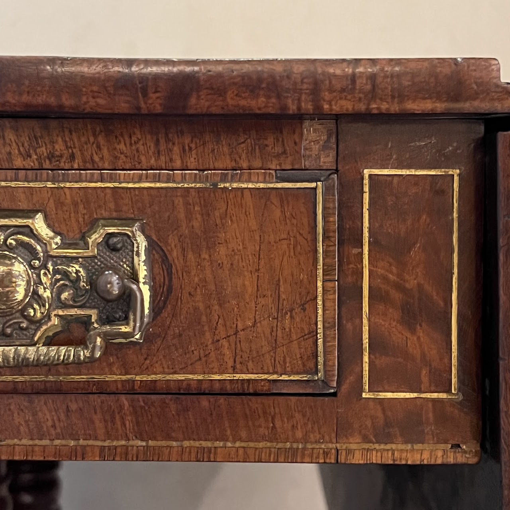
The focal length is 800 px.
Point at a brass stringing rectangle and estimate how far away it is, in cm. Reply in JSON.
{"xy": [365, 287], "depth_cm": 27.6}
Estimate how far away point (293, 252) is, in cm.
27.4
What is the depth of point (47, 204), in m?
0.27
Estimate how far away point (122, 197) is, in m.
0.27
